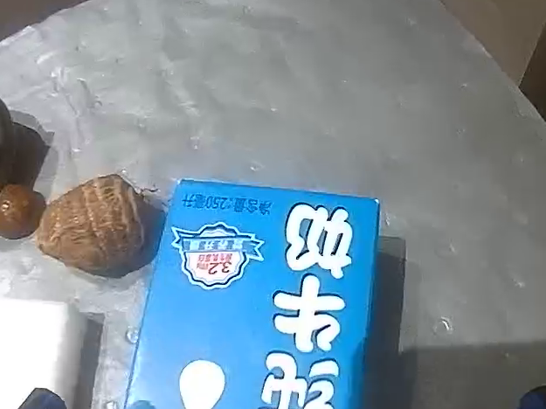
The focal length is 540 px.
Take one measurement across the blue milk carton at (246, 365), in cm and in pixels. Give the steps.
Real size ≈ 6.2 cm
Endpoints: (138, 347), (361, 385)
Size in the image = sqrt((361 - 138)^2 + (385 - 347)^2) = 226 px
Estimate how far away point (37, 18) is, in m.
0.34
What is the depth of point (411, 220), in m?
0.20
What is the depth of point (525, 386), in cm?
17.4
